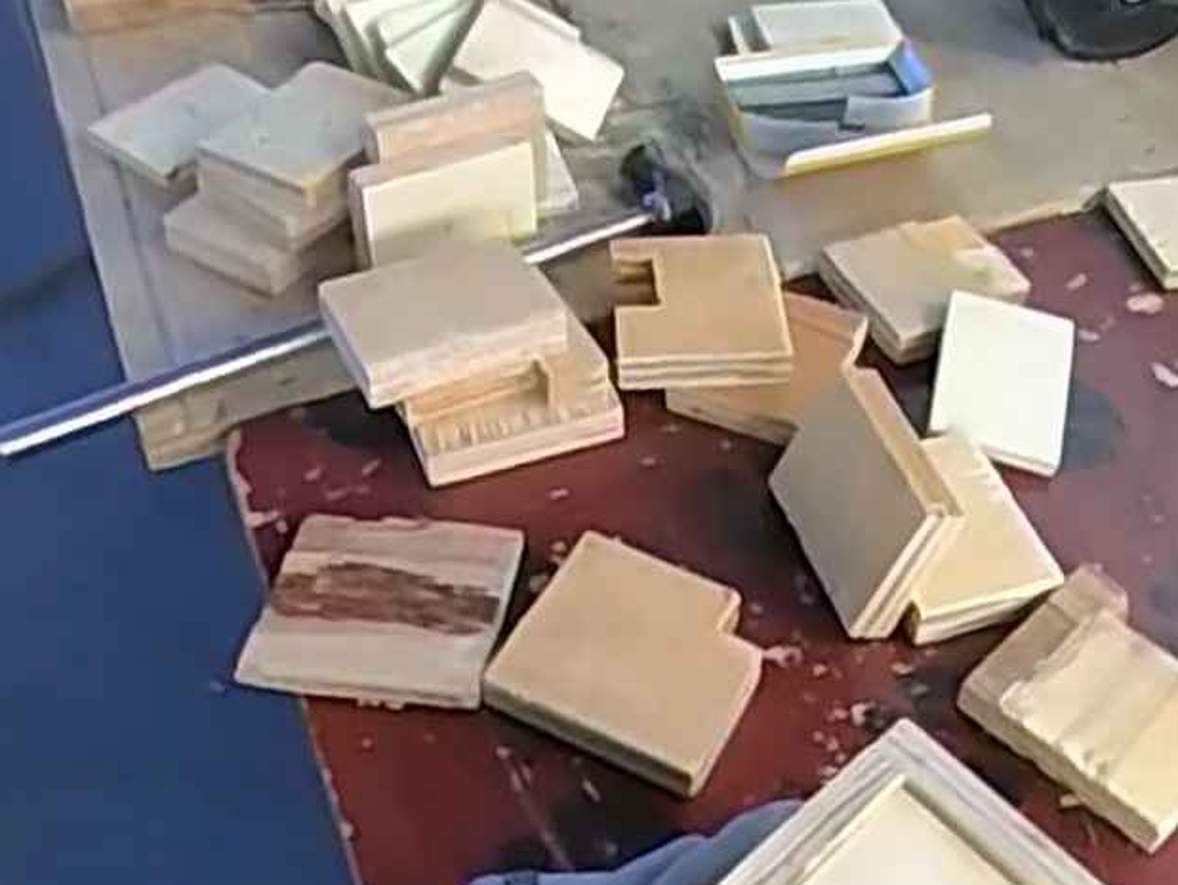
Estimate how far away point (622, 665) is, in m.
0.563
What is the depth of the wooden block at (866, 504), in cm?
61.3
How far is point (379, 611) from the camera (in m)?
0.575
